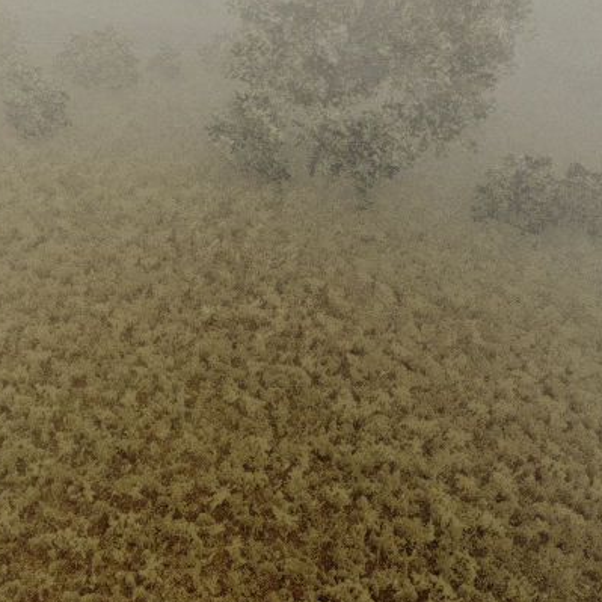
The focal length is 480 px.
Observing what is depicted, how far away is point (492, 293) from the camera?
19586mm

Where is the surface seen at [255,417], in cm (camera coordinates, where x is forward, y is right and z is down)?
(1269, -122, 286)

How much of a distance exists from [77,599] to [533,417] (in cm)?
1223

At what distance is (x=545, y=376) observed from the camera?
17.0 meters

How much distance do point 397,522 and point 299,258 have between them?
30.4ft

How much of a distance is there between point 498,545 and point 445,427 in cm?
296

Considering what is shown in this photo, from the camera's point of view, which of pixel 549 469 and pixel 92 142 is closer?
pixel 549 469

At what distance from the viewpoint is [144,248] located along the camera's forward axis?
16.6 metres

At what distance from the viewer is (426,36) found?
17.4 m

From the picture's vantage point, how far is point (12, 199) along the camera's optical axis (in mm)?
16419

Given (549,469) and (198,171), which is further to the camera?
(198,171)

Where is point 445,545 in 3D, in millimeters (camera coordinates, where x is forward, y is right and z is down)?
(11615, 2989, 5114)

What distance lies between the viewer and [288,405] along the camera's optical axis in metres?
13.3

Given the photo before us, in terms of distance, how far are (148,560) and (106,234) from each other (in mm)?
10479

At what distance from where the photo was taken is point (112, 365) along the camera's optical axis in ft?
40.3

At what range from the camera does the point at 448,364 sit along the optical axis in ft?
52.6

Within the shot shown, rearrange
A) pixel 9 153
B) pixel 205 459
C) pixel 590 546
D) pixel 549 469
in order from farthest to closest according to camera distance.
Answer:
pixel 9 153
pixel 549 469
pixel 590 546
pixel 205 459

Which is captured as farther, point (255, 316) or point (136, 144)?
point (136, 144)

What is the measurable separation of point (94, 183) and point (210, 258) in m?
5.86

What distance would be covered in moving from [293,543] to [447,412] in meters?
6.01

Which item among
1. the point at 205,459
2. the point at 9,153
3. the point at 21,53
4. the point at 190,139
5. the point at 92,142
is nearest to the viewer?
the point at 205,459

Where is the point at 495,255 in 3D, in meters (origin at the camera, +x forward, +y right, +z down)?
(21.95, 8.27, -2.11)

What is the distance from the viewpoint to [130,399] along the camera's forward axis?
11723mm
